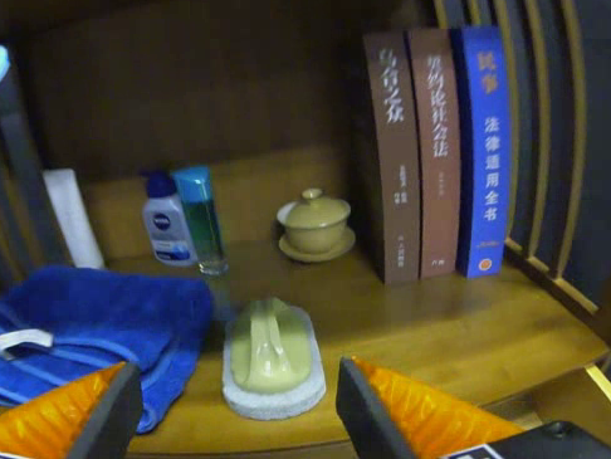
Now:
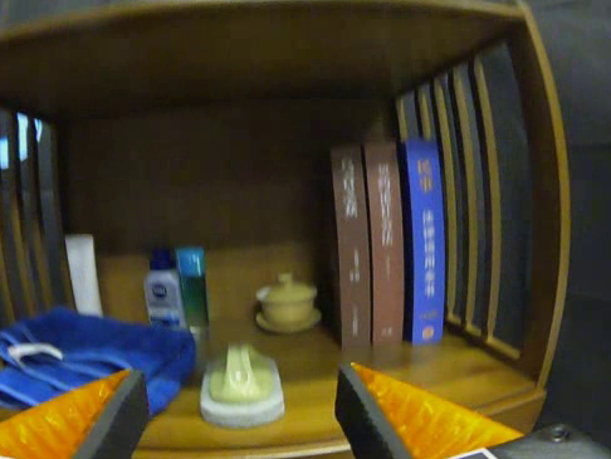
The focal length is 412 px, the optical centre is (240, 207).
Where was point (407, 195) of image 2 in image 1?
[466, 96]
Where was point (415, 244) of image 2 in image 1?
[475, 157]
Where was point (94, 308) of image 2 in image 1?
[90, 250]
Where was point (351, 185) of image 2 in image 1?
[393, 83]
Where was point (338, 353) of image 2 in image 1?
[380, 291]
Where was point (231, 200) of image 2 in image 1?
[236, 103]
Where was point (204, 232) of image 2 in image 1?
[206, 141]
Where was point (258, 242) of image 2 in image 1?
[274, 147]
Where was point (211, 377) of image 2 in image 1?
[234, 348]
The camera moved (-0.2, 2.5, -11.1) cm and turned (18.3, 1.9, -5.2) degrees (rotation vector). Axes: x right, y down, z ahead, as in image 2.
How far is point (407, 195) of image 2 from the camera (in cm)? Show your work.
Match in image 1: (466, 96)
Lens distortion: too large to triangulate
Depth by eye ≈ 42.6 cm
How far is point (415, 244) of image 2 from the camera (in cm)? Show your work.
Match in image 1: (475, 157)
Lens distortion: too large to triangulate
Depth by eye ≈ 42.4 cm
